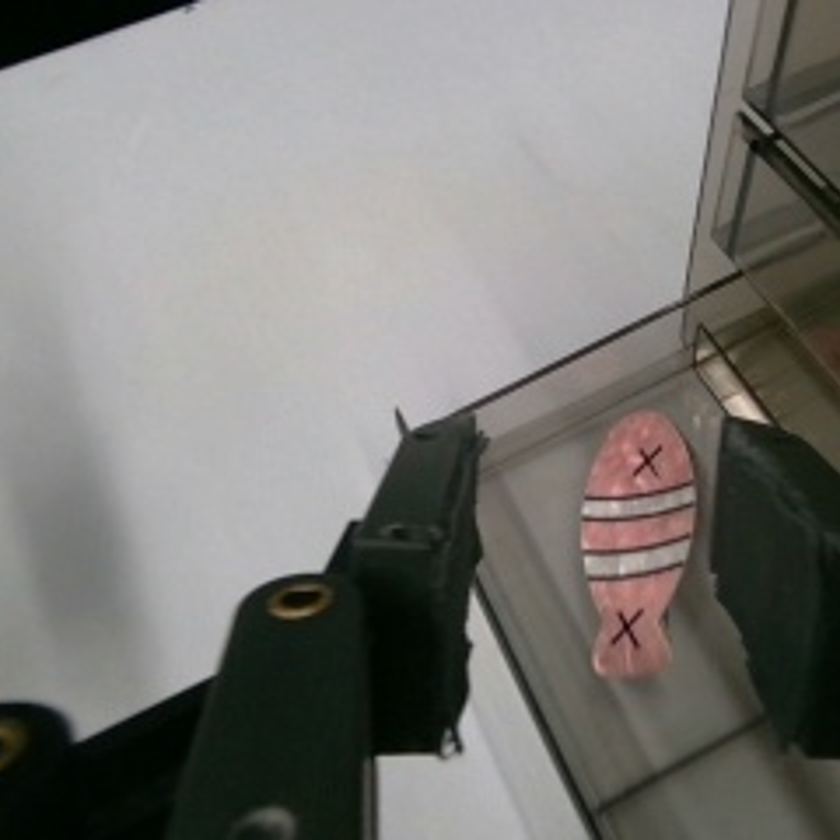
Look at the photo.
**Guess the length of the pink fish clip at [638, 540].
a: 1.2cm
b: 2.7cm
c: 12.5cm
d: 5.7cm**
d

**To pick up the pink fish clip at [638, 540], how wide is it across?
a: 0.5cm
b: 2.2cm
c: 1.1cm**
b

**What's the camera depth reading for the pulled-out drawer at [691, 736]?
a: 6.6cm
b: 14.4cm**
b

